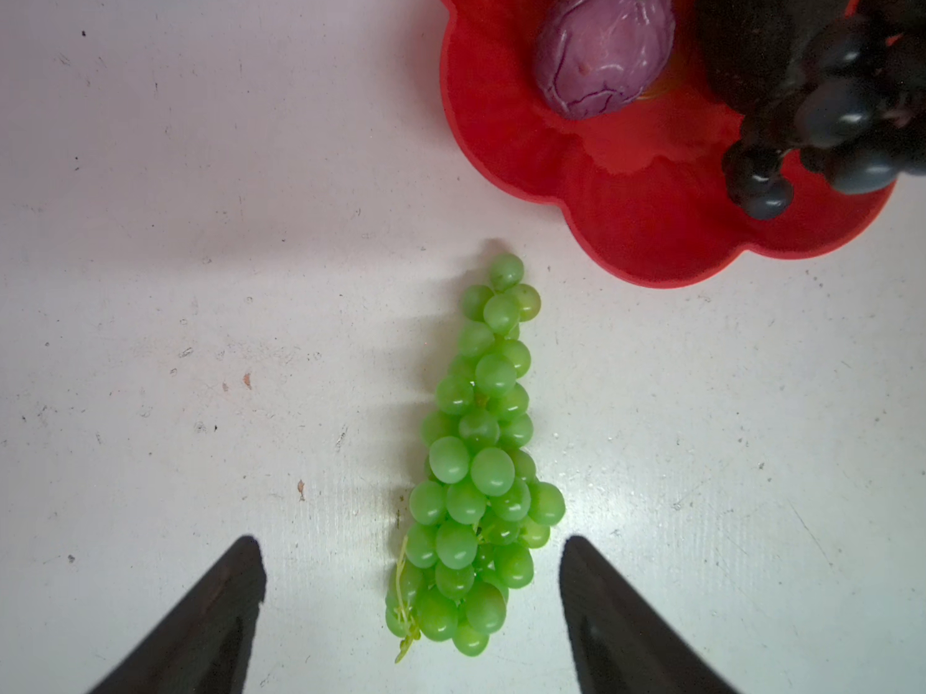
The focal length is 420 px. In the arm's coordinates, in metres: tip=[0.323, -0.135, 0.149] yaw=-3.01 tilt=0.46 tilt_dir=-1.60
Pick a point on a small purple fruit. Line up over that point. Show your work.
Small purple fruit: pixel (601, 51)
Going straight down, the gripper lands at: (388, 420)
Gap right in the picture ≈ 0.090 m
Gap up in the picture ≈ 0.160 m
Picture right, in the arm's axes = (cos(yaw), sin(yaw)) = (cos(-3.01), sin(-3.01)) = (-0.991, -0.131)
Picture up, in the arm's axes = (-sin(yaw), cos(yaw)) = (0.131, -0.991)
Move = gap right · picture right + gap up · picture up = 0.090 · (-0.991, -0.131) + 0.160 · (0.131, -0.991) = (-0.068, -0.170) m
Goal = tip + move = (0.323, -0.135) + (-0.068, -0.170) = (0.255, -0.305) m
Length of the move = √((-0.068)² + (-0.170)²) = 0.183 m
Lined up already (within 0.02 m)? 0.183 ≥ 0.02, so no
